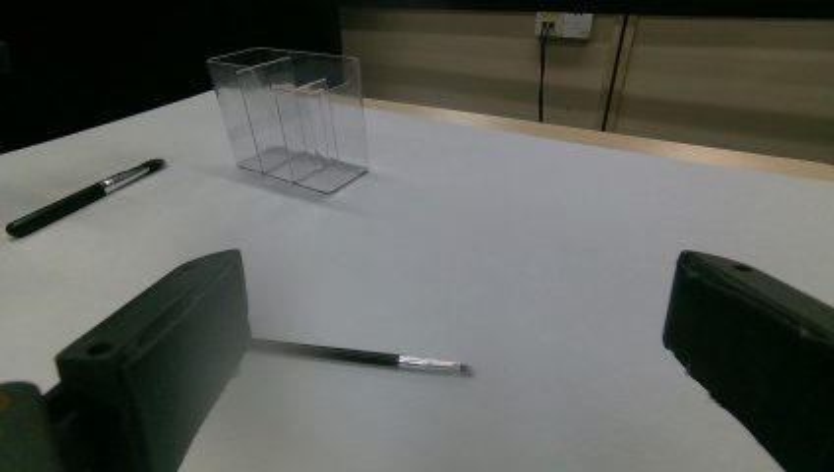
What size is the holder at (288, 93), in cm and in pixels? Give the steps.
Real size ≈ 12.8 cm
Edge pixels: (281, 49), (294, 184)
Size in the image = sqrt((294 - 281)^2 + (184 - 49)^2) = 136 px
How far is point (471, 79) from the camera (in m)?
1.576
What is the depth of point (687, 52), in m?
1.244
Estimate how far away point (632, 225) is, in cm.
30.7
